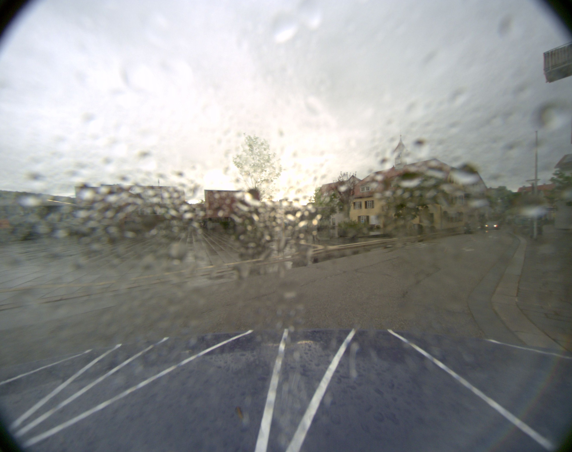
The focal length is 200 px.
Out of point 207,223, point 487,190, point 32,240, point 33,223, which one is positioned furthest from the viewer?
point 487,190

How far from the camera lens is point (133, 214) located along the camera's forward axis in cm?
5067

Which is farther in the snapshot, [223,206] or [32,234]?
[223,206]

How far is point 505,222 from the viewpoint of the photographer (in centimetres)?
6794

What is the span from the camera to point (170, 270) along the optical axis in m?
7.71

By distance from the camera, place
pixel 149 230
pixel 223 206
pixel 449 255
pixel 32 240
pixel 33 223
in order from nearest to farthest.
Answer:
1. pixel 449 255
2. pixel 32 240
3. pixel 33 223
4. pixel 149 230
5. pixel 223 206

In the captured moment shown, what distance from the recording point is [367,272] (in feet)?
24.3

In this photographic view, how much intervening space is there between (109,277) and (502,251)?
742 inches

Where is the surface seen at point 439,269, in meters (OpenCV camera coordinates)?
(5.79, 1.55, 7.63)

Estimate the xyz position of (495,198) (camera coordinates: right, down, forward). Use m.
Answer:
(58.63, -8.25, 56.59)

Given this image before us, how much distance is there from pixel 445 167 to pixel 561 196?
1376 centimetres

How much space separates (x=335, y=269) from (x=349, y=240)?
1102cm

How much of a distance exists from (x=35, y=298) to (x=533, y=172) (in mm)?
27254

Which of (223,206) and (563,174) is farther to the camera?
(223,206)

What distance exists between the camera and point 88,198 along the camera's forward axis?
42.0m

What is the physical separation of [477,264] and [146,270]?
43.5 ft

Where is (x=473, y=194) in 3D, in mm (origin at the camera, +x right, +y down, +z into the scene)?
(56466, -10173, 60810)

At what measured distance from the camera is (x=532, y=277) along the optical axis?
19.9 feet

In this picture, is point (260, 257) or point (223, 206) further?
point (223, 206)

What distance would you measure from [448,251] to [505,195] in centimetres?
6578

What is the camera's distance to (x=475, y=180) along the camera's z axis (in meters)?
61.0

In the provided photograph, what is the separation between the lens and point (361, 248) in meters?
13.9

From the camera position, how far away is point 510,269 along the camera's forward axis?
7.27 m
